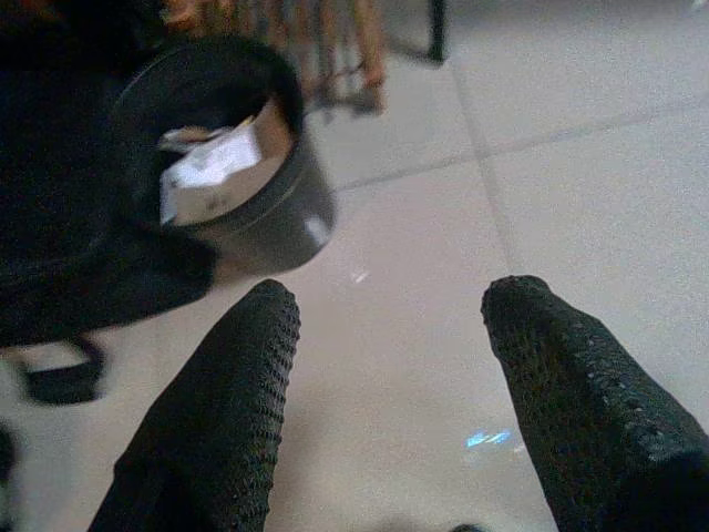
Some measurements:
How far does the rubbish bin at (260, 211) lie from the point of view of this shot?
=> The camera is separated from the rubbish bin at (260, 211) by 50.2cm.
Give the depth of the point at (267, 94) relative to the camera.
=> From where the picture was taken, the point at (267, 94) is about 60.0cm away.
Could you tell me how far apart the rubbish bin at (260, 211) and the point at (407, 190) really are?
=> Between the rubbish bin at (260, 211) and the point at (407, 190), the distance is 31.3cm.
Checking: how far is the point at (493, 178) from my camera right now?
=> The distance from the camera to the point at (493, 178) is 72.0cm.
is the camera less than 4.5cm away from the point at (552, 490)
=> no
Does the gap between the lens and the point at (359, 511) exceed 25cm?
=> yes
